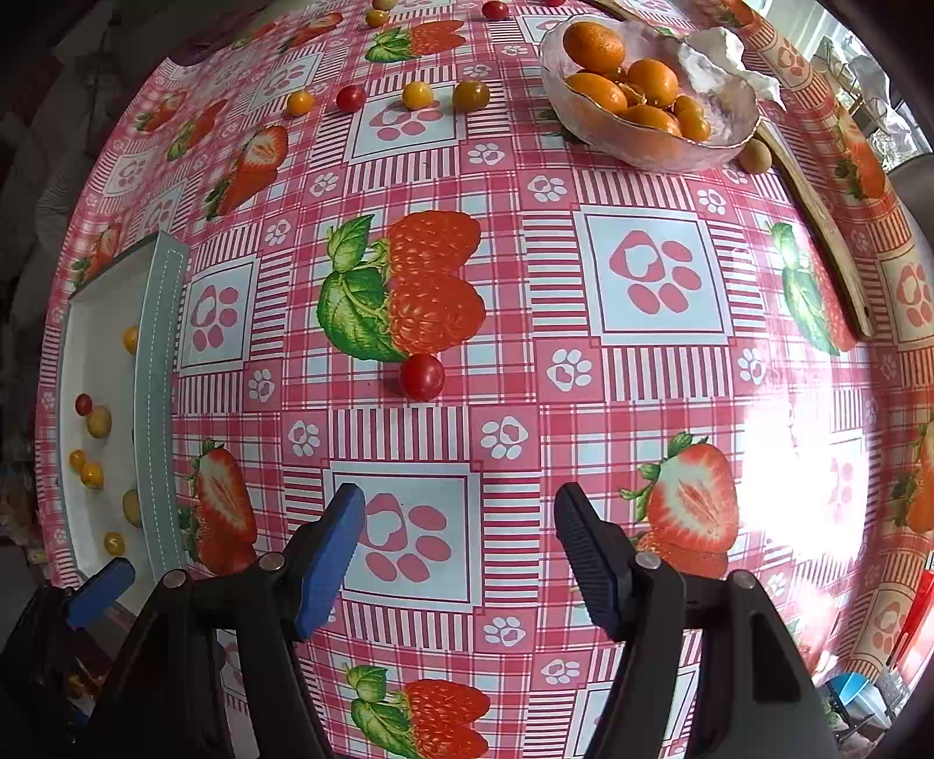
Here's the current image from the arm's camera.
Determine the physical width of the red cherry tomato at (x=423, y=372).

about 1.8cm

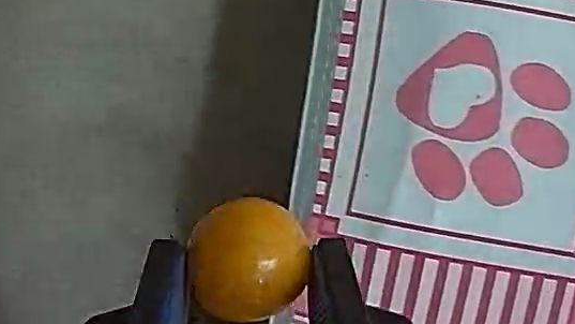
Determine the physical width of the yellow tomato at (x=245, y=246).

about 2.1cm

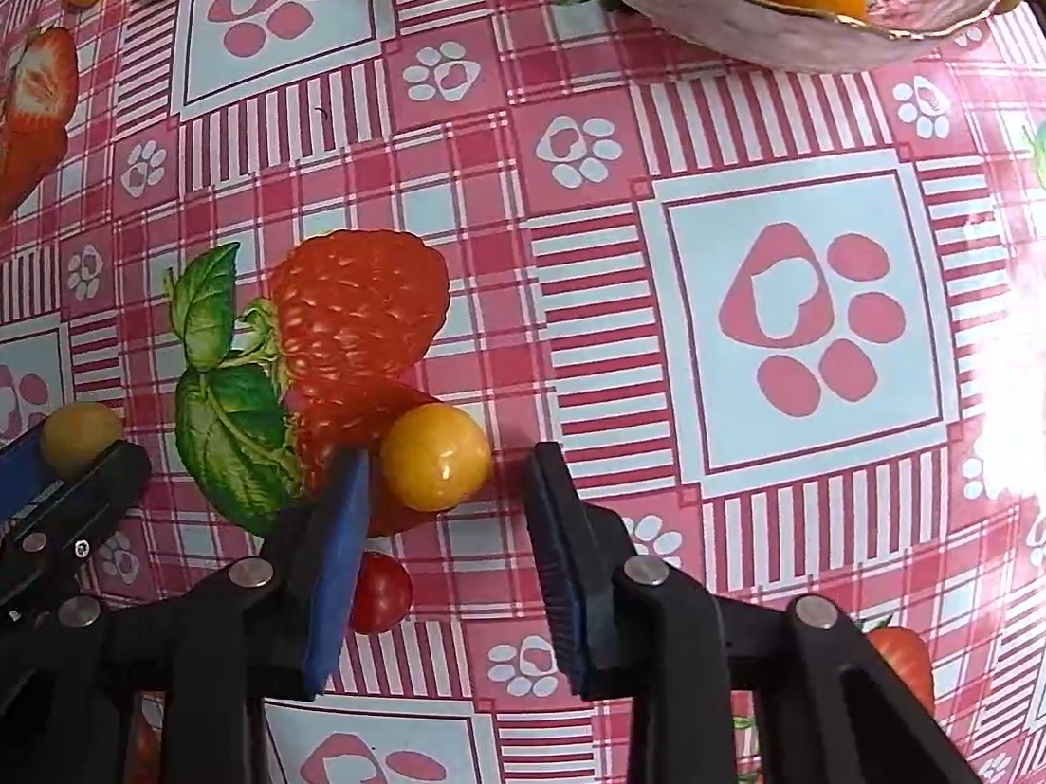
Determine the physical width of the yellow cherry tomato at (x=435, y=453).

about 2.2cm

